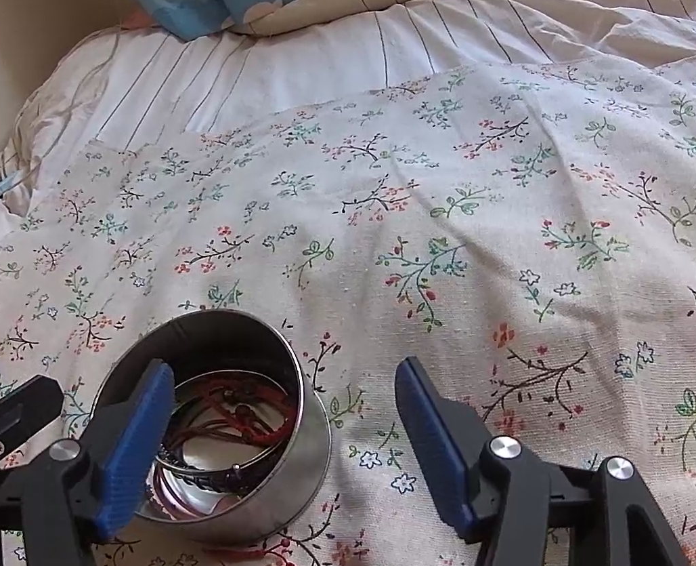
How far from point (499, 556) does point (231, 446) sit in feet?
0.497

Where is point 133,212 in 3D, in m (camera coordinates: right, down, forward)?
(-0.221, -0.073, 0.386)

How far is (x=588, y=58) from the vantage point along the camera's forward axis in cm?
32.3

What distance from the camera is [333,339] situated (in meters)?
0.207

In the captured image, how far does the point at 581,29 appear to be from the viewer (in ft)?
1.188

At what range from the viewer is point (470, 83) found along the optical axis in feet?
1.112

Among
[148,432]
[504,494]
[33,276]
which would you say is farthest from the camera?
[33,276]

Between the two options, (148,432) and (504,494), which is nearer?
(504,494)

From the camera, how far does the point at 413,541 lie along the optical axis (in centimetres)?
13.1

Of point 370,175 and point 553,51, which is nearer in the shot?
point 370,175

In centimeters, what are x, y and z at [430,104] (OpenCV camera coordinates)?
(7.9, -15.8, 34.6)

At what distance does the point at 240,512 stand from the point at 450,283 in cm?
13.0

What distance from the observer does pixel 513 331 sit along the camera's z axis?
0.156 meters

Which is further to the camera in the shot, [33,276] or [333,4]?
[333,4]

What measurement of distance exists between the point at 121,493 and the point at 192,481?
101 mm

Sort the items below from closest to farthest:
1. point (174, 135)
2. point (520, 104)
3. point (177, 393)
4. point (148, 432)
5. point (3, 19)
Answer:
point (148, 432) → point (177, 393) → point (520, 104) → point (174, 135) → point (3, 19)

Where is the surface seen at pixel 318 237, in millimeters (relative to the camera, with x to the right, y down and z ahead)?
(-18, -27, 250)

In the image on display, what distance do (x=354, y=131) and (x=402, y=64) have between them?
15.0 centimetres

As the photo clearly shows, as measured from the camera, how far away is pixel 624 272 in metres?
0.144

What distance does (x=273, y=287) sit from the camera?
0.237 meters

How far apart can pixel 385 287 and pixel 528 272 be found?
0.069 m

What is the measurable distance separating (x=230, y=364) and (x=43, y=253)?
0.344 m

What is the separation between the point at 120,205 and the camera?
385mm
